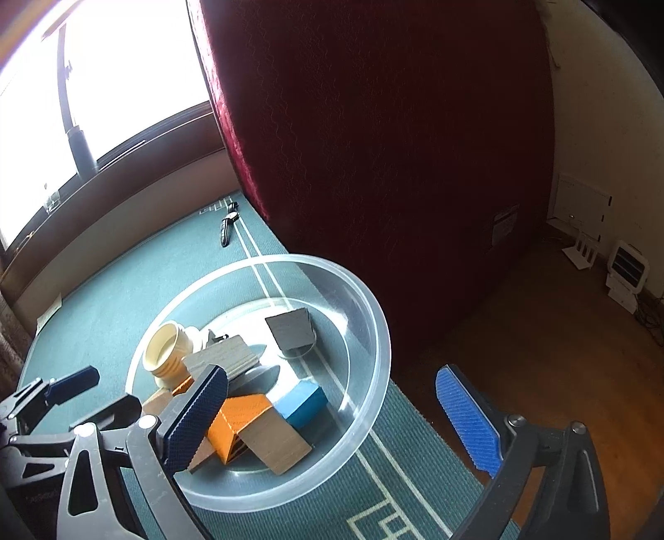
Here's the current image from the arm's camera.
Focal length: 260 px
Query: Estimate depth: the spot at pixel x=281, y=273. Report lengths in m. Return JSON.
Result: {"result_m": 0.258}
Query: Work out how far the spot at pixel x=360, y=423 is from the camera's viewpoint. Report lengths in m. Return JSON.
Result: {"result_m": 0.120}
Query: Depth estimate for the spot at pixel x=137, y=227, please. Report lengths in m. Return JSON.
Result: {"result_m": 0.526}
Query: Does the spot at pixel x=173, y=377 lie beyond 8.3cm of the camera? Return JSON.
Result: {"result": true}
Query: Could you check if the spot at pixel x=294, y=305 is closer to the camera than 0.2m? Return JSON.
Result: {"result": false}
